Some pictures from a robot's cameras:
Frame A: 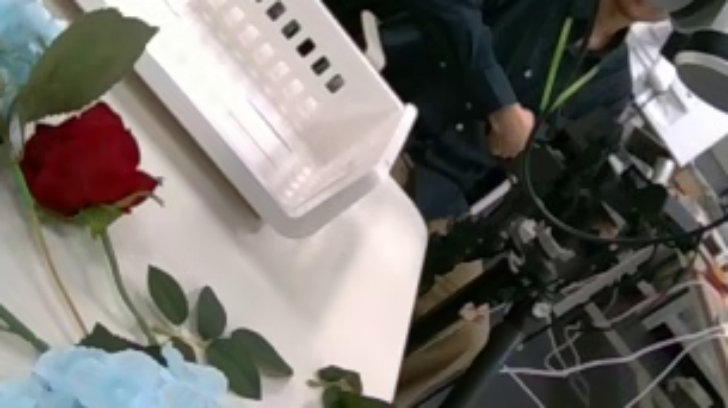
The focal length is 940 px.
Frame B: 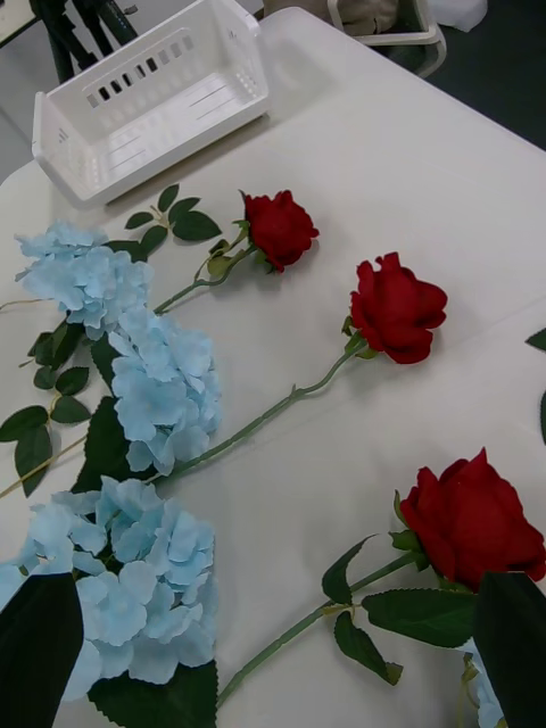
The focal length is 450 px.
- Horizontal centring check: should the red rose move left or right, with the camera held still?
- left
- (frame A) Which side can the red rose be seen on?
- left
